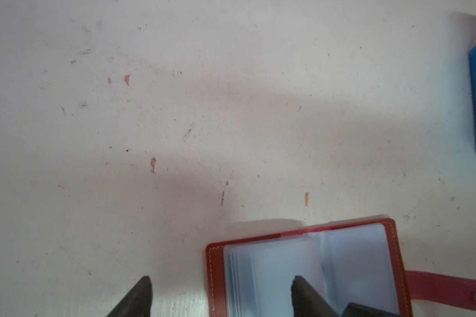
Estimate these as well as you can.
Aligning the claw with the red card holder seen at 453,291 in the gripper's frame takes 170 millimetres right and 51 millimetres down.
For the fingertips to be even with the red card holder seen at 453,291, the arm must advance 33 millimetres.
